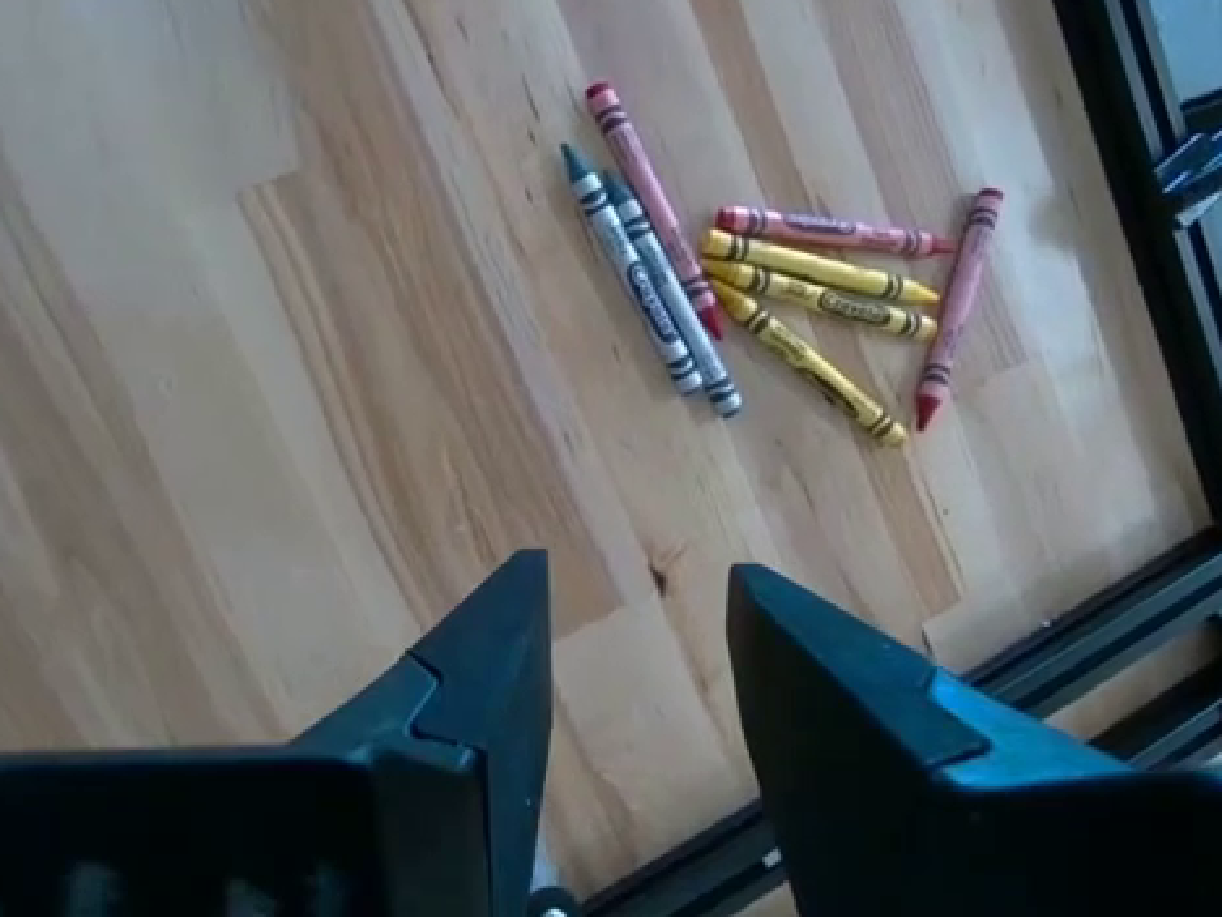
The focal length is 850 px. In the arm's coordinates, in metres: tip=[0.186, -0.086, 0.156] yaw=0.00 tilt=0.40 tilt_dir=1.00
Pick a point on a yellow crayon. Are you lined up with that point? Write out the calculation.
Yellow crayon: pixel (750, 314)
Spot straight below the gripper: (497, 492)
Gap right in the image ≈ 0.085 m
Gap up in the image ≈ 0.059 m
Image right, in the arm's axes = (cos(yaw), sin(yaw)) = (cos(0.00), sin(0.00)) = (1.000, 0.000)
Image up, in the arm's axes = (-sin(yaw), cos(yaw)) = (0.000, 1.000)
Move = gap right × image right + gap up × image up = 0.085 × (1.000, 0.000) + 0.059 × (0.000, 1.000) = (0.085, 0.059) m
Target = tip + move = (0.186, -0.086) + (0.085, 0.059) = (0.271, -0.027) m
Length of the move = √(0.085² + 0.059²) = 0.103 m
Lined up (within 0.02 m)? 0.103 ≥ 0.02, so no
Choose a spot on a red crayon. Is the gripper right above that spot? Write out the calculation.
Red crayon: pixel (609, 116)
Spot straight below the gripper: (497, 492)
Gap right in the image ≈ 0.035 m
Gap up in the image ≈ 0.120 m
Image right, in the arm's axes = (cos(yaw), sin(yaw)) = (cos(0.00), sin(0.00)) = (1.000, 0.000)
Image up, in the arm's axes = (-sin(yaw), cos(yaw)) = (0.000, 1.000)
Move = gap right × image right + gap up × image up = 0.035 × (1.000, 0.000) + 0.120 × (0.000, 1.000) = (0.035, 0.120) m
Target = tip + move = (0.186, -0.086) + (0.035, 0.120) = (0.221, 0.034) m
Length of the move = √(0.035² + 0.120²) = 0.125 m
Lined up (within 0.02 m)? 0.125 ≥ 0.02, so no
